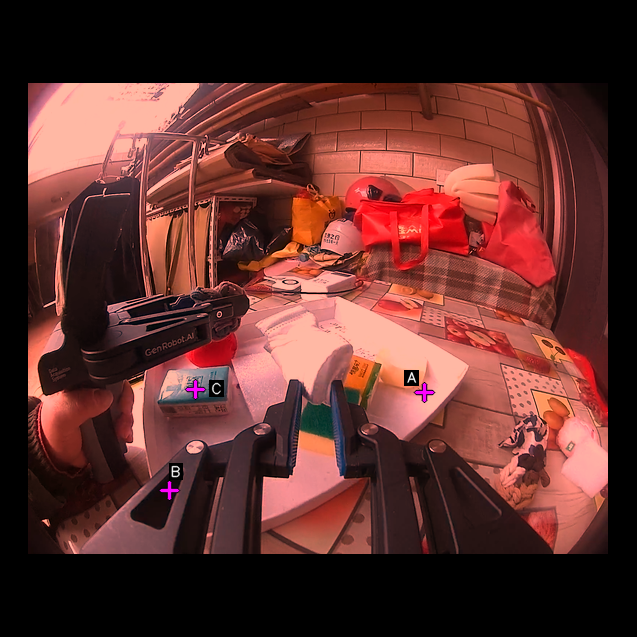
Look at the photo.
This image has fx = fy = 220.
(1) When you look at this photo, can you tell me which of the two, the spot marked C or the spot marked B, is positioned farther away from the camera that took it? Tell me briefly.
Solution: The spot marked C is deeper.
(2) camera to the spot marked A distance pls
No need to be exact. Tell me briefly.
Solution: Maybe 23 cm.
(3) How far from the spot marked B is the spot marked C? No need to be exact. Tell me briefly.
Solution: 15 cm or so.
